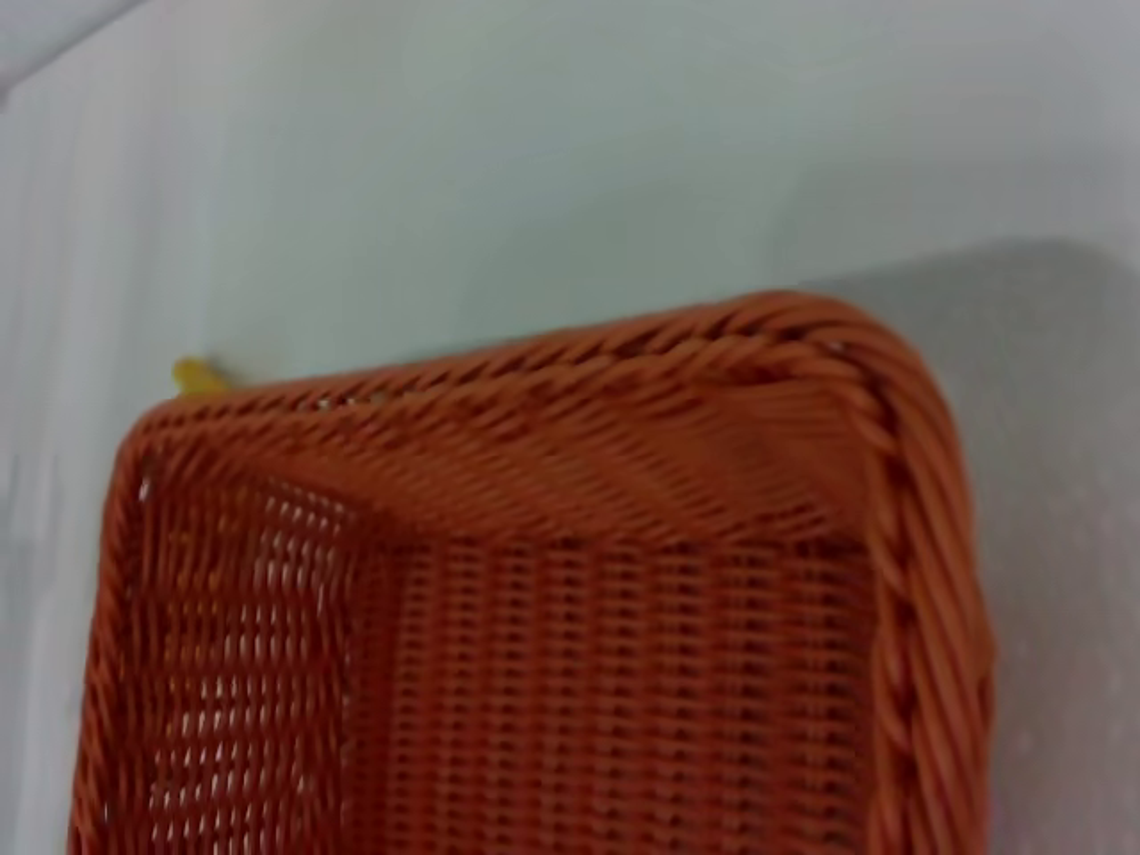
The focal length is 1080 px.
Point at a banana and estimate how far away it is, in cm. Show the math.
Pixel: (196, 374)
Edge pixels: (173, 376), (223, 376)
Apparent size = 223 - 173 = 50 px
True size ≈ 2.2 cm
Distance from the camera = focal length · true size / apparent size = 1080 · 2.2 / 50 = 47.5 cm
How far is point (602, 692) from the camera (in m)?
0.319
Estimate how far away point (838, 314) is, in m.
0.202
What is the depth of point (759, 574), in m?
0.293
